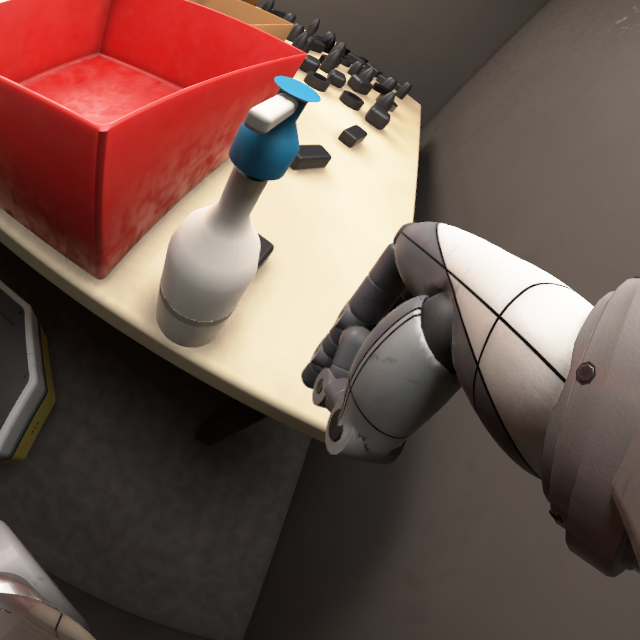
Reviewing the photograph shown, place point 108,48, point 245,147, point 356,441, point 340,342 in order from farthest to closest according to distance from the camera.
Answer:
point 108,48 > point 245,147 > point 340,342 > point 356,441

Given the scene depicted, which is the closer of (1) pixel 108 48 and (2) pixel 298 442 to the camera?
(1) pixel 108 48

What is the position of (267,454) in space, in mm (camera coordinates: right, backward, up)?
(-186, -1084, -476)

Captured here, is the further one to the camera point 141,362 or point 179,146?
point 141,362

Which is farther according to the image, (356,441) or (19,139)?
(19,139)

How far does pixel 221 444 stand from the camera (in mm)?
1020

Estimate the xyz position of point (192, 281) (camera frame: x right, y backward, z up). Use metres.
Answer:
(-0.109, -0.265, 0.033)

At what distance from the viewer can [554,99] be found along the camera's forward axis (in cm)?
79.5

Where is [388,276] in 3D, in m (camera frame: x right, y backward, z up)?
(0.030, -0.141, 0.019)

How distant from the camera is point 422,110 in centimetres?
228.7

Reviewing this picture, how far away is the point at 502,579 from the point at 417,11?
3.075 meters

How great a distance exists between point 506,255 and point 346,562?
0.807m

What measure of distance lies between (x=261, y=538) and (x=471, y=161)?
1.699 m

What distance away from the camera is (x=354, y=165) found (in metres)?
0.801

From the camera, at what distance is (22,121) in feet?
0.579

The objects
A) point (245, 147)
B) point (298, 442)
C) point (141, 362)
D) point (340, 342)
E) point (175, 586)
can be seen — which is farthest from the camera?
point (298, 442)

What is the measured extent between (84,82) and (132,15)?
0.210 m

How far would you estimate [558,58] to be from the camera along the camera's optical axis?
0.850m

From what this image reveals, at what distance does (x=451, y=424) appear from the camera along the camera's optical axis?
24.90 inches

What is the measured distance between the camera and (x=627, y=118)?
453 mm

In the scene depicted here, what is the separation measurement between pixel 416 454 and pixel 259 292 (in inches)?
19.76

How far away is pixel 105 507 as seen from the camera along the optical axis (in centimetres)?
72.6

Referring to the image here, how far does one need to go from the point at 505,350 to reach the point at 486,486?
55.4 cm
